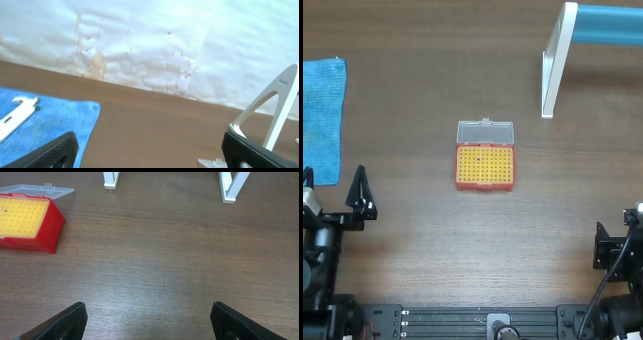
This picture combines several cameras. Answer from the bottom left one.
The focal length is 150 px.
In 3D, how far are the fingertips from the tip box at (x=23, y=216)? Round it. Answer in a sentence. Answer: The separation between the fingertips and the tip box at (x=23, y=216) measures 28cm.
